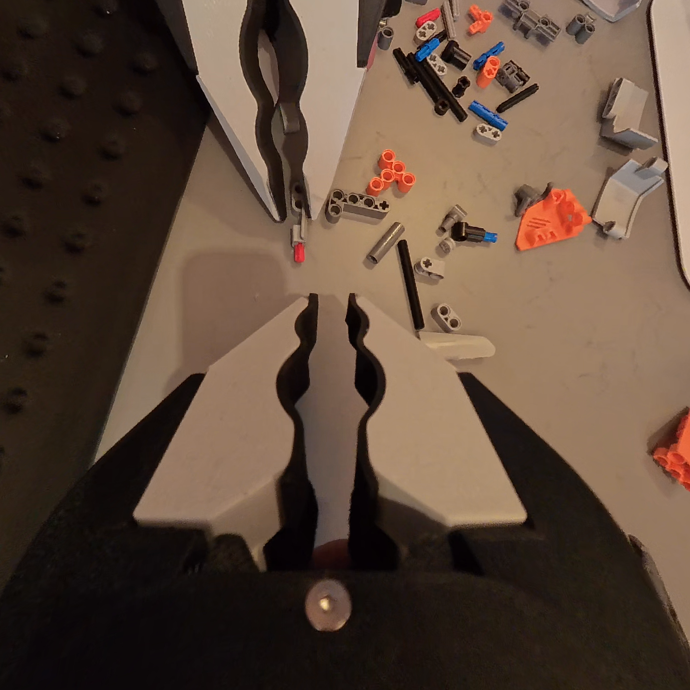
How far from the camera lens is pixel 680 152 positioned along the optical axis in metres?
0.247

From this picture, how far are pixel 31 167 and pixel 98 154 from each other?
1.03 inches

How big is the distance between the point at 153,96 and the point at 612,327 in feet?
0.858

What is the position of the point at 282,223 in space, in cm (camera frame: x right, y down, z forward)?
(-3.2, -6.2, 19.3)

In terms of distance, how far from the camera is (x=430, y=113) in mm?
219

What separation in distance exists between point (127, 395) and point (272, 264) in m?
0.088

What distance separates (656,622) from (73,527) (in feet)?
0.277

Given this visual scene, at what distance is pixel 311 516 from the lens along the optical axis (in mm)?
179

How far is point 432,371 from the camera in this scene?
96 millimetres

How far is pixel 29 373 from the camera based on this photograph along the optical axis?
0.144m

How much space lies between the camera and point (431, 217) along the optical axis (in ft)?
0.692

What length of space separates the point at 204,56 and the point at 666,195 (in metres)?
0.271

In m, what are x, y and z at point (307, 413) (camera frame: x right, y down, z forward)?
(-0.018, 0.031, 0.184)

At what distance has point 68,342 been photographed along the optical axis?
148mm

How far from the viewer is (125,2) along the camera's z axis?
169mm

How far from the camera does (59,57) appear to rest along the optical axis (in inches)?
6.31

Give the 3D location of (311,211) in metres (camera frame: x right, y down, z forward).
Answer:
(-0.016, -0.063, 0.179)
